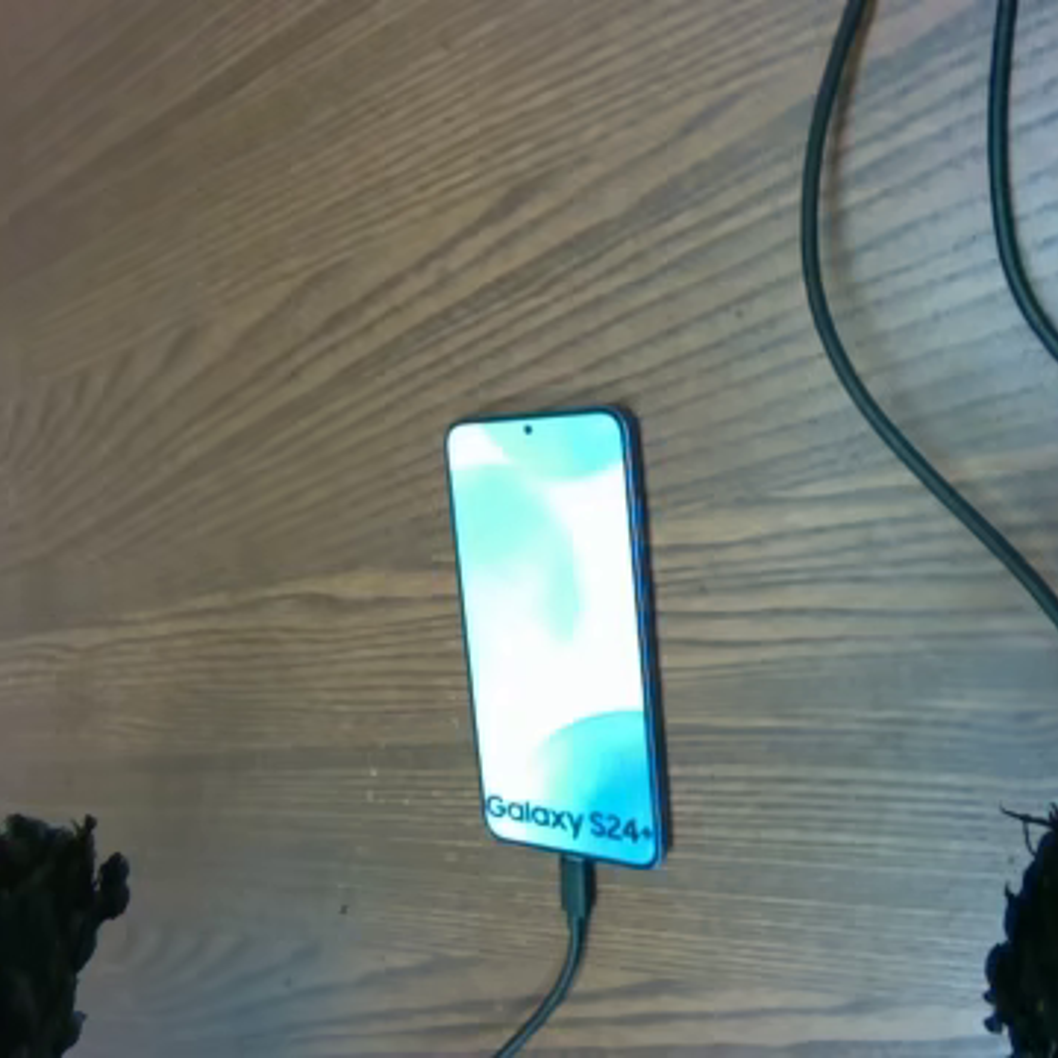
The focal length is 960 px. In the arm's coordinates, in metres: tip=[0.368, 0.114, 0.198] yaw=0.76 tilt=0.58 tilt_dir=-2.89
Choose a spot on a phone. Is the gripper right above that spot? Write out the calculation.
Phone: pixel (545, 468)
Where the gripper would land: (926, 547)
Offset right in the image ≈ -0.124 m
Offset up in the image ≈ 0.016 m
Image right, in the arm's axes = (cos(yaw), sin(yaw)) = (cos(0.76), sin(0.76)) = (0.725, 0.689)
Image up, in the arm's axes = (-sin(yaw), cos(yaw)) = (-0.689, 0.725)
Move = offset right * image right + offset up * image up = -0.124 * (0.725, 0.689) + 0.016 * (-0.689, 0.725) = (-0.101, -0.074) m
Target = tip + move = (0.368, 0.114) + (-0.101, -0.074) = (0.267, 0.040) m
Length of the move = sqrt((-0.101)^2 + (-0.074)^2) = 0.125 m
Lined up (within 0.02 m)? 0.125 >= 0.02, so no
